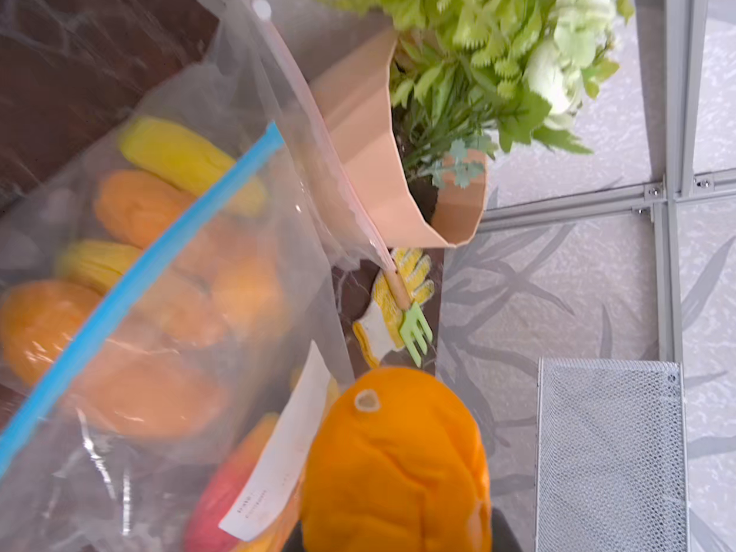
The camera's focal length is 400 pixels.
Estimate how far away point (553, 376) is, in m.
0.594
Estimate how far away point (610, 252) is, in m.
0.683
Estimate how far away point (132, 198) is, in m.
0.284
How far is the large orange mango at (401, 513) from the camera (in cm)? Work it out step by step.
Real span ≈ 3.6 cm
Edges: (300, 516), (490, 512)
Apparent span = √((490 - 300)² + (516 - 512)²) = 190 px
Depth = focal length · real span / apparent span = 400 · 3.6 / 190 = 7.6 cm
